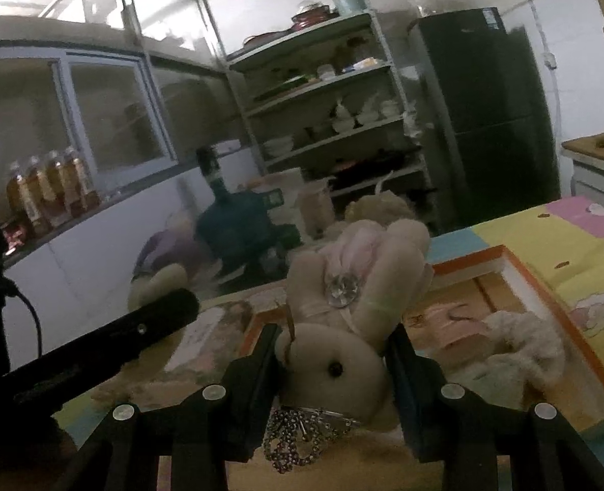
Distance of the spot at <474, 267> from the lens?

It's 302 mm away.

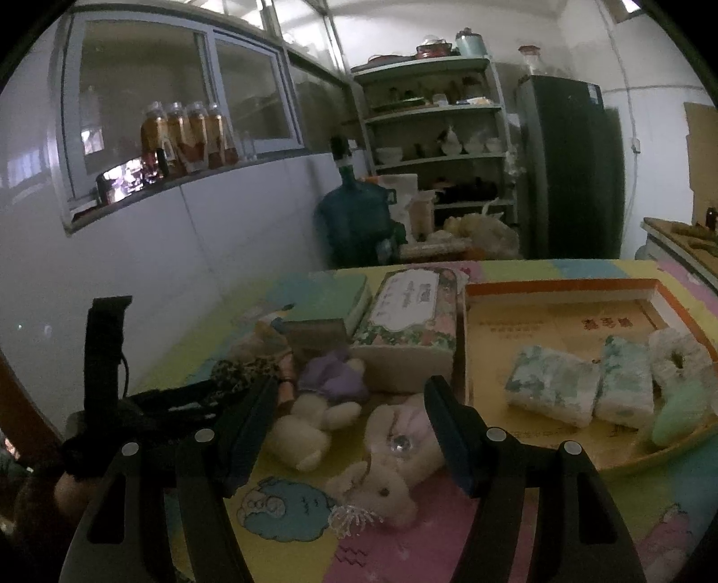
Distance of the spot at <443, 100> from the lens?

It's 1549 mm away.

